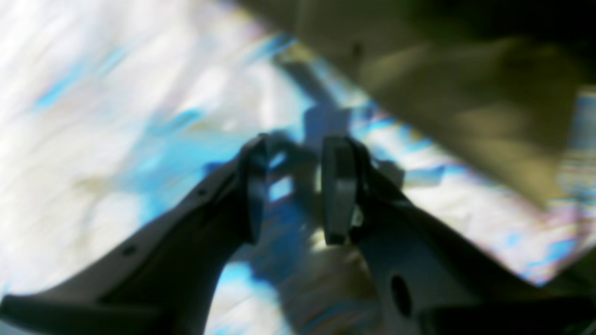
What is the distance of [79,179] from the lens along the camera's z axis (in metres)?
0.124

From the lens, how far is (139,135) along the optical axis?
0.117 m

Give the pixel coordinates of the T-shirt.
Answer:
(466, 93)

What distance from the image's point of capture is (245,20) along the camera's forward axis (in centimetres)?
10.6

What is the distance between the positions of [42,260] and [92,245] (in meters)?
0.034

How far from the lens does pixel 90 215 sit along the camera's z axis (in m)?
0.130

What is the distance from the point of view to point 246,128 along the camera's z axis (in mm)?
117

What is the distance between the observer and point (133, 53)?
0.348 ft

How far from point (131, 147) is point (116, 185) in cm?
2.3

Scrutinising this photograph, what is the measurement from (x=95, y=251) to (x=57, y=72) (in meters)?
0.091

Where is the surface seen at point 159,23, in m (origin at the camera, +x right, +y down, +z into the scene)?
(-0.059, -0.060, 0.103)

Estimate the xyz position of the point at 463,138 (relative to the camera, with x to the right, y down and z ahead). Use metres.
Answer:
(0.078, -0.015, 0.122)

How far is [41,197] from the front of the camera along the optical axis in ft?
0.413

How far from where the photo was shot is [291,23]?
108 millimetres
